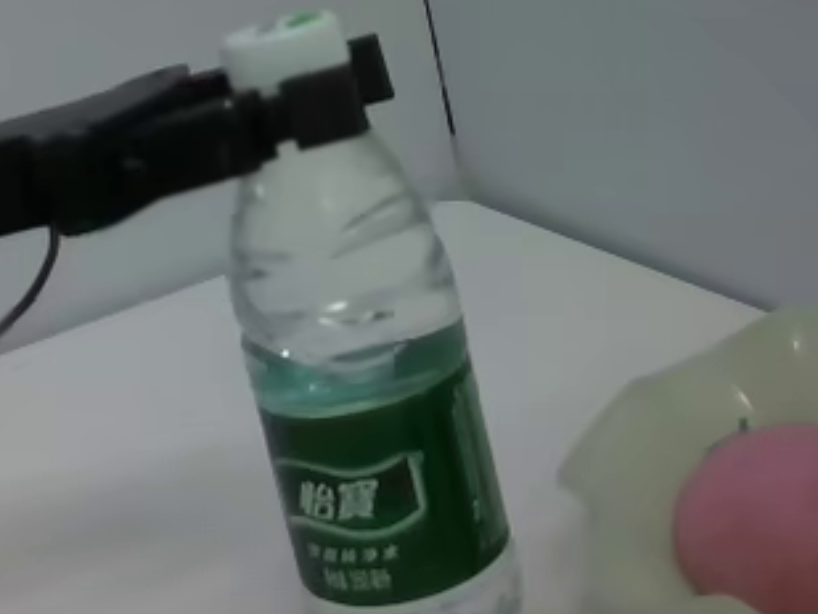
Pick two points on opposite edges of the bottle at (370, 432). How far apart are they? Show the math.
Physical size ~ 5.9 cm
Edge pixels: (270, 458), (478, 406)
Apparent size = sqrt((478 - 270)**2 + (458 - 406)**2) = 214 px
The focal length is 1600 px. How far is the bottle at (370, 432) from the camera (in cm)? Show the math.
Depth = focal length * physical size / apparent size = 1600 * 5.9 / 214 = 44.1 cm
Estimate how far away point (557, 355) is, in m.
0.699
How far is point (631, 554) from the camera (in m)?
0.451
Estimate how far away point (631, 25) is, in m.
0.737
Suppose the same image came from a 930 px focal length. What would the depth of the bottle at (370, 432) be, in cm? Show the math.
Depth = focal length * physical size / apparent size = 930 * 5.9 / 214 = 25.6 cm
